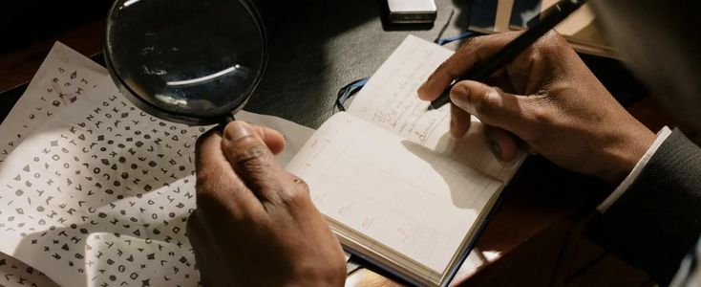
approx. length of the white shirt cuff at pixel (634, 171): 7.5 cm
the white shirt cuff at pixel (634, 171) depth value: 73.3 cm
